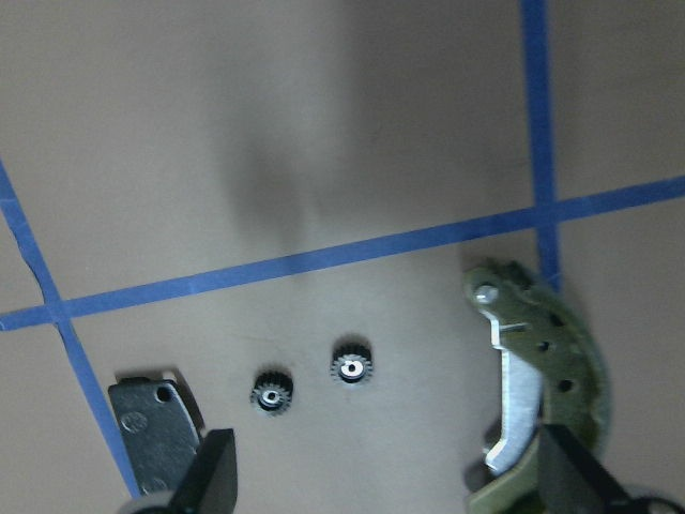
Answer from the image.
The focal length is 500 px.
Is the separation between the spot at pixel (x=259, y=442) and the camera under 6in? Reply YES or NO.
NO
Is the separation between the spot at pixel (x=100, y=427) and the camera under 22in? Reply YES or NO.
YES
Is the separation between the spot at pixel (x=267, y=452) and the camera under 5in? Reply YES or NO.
NO
